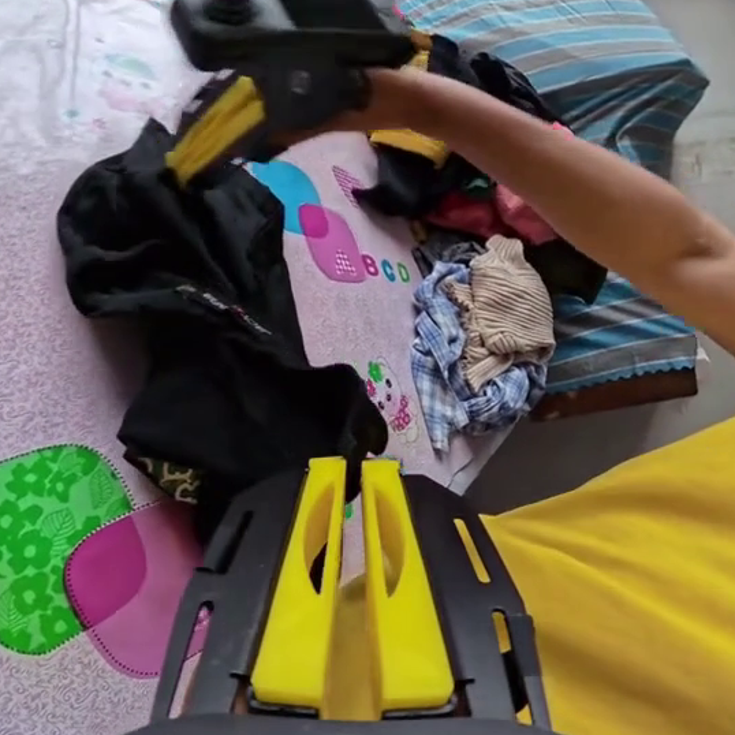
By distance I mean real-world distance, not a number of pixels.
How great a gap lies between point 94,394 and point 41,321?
3.10 inches

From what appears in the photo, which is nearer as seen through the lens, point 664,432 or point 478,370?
point 478,370

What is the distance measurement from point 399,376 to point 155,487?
0.486 metres

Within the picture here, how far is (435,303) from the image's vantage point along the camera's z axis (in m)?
0.815

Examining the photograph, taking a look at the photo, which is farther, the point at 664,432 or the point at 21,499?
the point at 664,432

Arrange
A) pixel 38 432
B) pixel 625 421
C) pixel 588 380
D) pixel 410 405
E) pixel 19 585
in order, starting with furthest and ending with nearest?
pixel 625 421
pixel 588 380
pixel 410 405
pixel 38 432
pixel 19 585

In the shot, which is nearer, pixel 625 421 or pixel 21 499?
pixel 21 499

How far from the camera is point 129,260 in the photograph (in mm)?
279

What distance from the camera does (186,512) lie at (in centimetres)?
30.6

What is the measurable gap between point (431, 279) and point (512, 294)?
0.245 m

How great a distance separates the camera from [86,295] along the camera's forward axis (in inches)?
10.78

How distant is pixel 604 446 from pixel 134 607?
7.874 feet

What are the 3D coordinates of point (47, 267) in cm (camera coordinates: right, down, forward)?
(-27.0, -10.7, 26.2)

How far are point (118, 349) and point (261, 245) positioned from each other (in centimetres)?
20.7

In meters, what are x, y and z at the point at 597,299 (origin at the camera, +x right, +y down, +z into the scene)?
(0.893, -0.306, 1.376)

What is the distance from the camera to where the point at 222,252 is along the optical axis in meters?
0.347

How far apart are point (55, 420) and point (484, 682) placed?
33.0 centimetres

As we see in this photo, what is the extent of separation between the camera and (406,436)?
659 mm

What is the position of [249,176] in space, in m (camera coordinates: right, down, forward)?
(-0.149, -0.262, 0.479)

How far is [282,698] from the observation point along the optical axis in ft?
0.158

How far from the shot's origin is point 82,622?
0.648 ft

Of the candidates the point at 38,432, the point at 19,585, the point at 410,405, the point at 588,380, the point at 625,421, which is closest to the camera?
the point at 19,585

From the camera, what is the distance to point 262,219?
45.5cm
